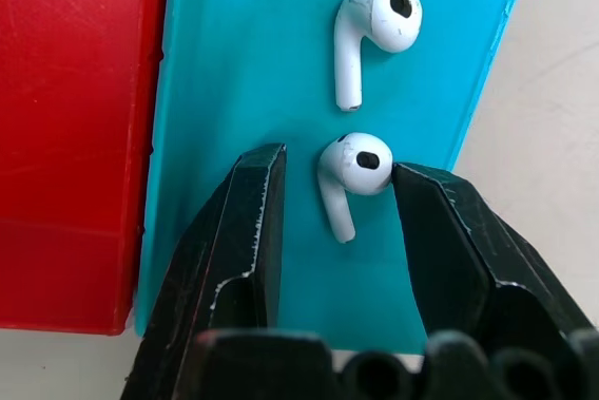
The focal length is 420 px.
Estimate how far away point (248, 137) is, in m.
0.107
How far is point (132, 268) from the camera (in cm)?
9.0
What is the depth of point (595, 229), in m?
0.141
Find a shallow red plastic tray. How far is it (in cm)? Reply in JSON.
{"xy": [62, 103], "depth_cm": 9.4}
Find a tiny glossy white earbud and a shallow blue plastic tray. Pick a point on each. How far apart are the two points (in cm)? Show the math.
Tiny glossy white earbud: pixel (349, 175), depth ≈ 10.0 cm
Shallow blue plastic tray: pixel (240, 20), depth ≈ 9.5 cm
Difference across the image ≈ 4.4 cm
Depth difference = 10.0 - 9.5 = 0.5 cm
Total distance = sqrt(difference across the image^2 + depth difference^2) = sqrt(4.4^2 + 0.5^2) = 4.4 cm
